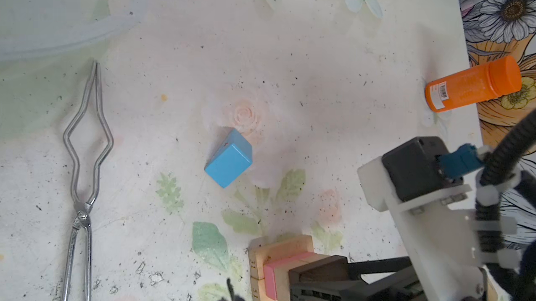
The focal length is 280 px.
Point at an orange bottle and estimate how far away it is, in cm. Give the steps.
Location: (492, 80)
Edges: (468, 69), (478, 102)
Size in pixels = √((478 − 468)² + (102 − 69)²) = 34 px
Actual size ≈ 5.1 cm
Depth = focal length × actual size ÷ size in pixels = 280 × 5.1 ÷ 34 = 42.0 cm
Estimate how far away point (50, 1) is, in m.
0.23
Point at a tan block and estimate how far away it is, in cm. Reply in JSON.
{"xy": [298, 244], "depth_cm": 30.0}
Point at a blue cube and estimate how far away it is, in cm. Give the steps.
Location: (231, 159)
Edges: (218, 148), (242, 172)
Size in pixels = √((242 − 218)² + (172 − 148)²) = 34 px
Actual size ≈ 3.2 cm
Depth = focal length × actual size ÷ size in pixels = 280 × 3.2 ÷ 34 = 26.4 cm
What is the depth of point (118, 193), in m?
0.24
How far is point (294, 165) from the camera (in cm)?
33.1
